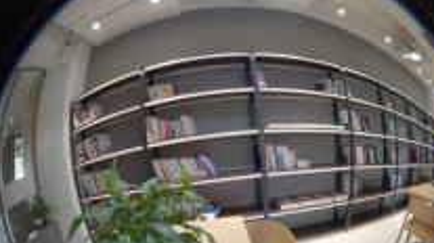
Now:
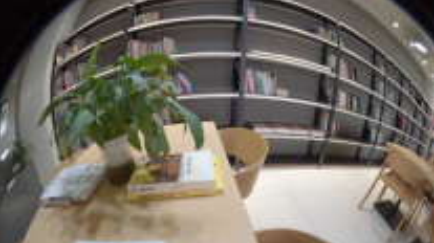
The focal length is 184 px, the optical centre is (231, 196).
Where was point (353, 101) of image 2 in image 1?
[369, 153]
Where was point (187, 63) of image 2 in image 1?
[208, 143]
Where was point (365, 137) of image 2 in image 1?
[386, 184]
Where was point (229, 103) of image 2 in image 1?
[254, 183]
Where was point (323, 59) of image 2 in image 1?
[335, 115]
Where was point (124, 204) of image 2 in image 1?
out of view
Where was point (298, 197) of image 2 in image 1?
out of view
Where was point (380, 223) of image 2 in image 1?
out of view
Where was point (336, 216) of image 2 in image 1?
out of view
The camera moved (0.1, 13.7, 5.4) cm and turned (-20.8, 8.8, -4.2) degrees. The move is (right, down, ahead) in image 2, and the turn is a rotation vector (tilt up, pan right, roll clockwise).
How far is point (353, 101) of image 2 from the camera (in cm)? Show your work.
In image 1: (369, 153)
Lens distortion: too large to triangulate
Estimated depth ≈ 169.9 cm
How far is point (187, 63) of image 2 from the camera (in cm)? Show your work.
In image 1: (208, 143)
Lens distortion: too large to triangulate
Estimated depth ≈ 145.5 cm
